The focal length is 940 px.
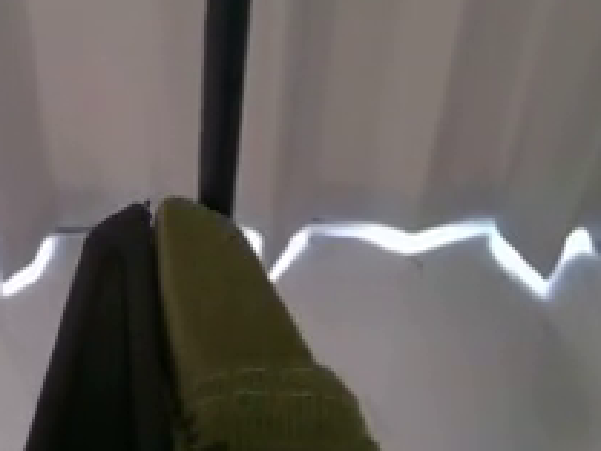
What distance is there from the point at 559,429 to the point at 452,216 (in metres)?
0.357

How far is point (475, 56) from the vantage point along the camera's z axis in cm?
131.5

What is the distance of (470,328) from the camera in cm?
145.9

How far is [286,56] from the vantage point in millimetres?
1249

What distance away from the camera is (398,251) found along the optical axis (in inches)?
61.02

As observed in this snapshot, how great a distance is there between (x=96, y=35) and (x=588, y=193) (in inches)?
29.60

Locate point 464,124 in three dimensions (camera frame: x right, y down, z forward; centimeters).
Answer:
(21.8, -13.8, 140.1)

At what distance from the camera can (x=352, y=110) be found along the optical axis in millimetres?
1372

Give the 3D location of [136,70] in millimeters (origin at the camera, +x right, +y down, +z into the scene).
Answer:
(-223, -211, 1266)

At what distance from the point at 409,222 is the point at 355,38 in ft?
1.151

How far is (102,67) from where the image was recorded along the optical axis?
125.9 centimetres

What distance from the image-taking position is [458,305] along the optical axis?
1.488 meters

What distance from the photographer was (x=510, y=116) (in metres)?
1.417

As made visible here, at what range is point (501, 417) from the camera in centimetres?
135.6

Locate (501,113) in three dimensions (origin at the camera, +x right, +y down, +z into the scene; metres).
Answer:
(0.268, -0.154, 1.408)
